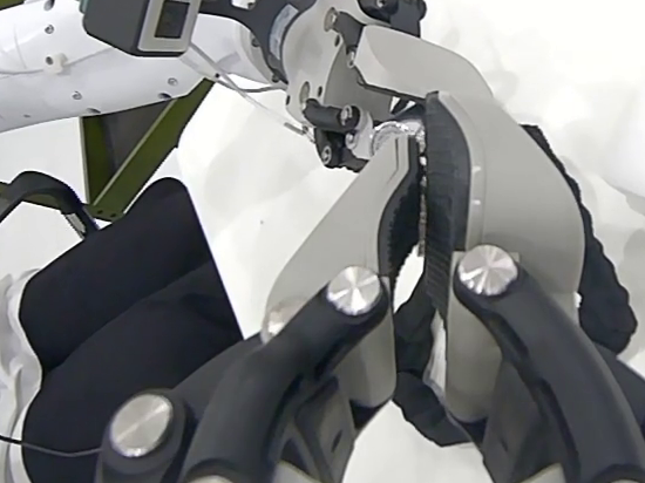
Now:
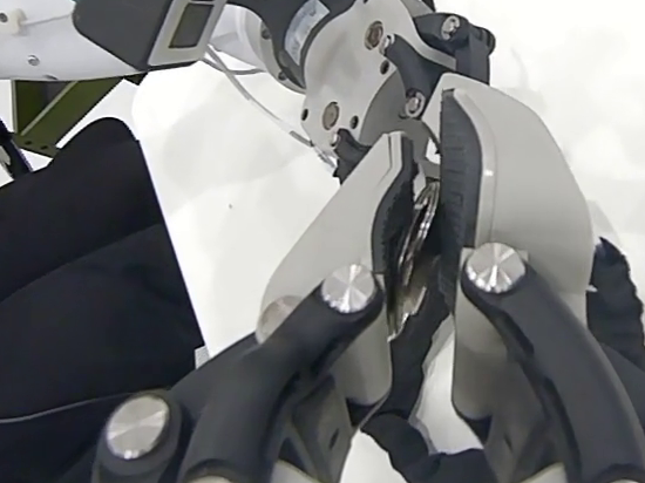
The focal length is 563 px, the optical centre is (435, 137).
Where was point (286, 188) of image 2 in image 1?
[306, 196]
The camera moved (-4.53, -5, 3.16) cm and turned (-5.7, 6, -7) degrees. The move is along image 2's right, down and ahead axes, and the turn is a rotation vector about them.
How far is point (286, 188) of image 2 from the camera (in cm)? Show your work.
Match in image 1: (306, 196)
Lens distortion: small
Corrected for the turn = (306, 196) rotated by (5.7, -6, 7) degrees = (240, 121)
Shift in y = 121 - 188 = -67 px
Pixels from centre = 121 - 137 = -16 px
Depth = (focal length * move down - pixels from centre * move ahead) / shift = (563 * (-5) - (-16) * 3.16) / (-67) = (-2815 - (-50.56)) / (-67) = -2764.44 / (-67) = 41.3 cm
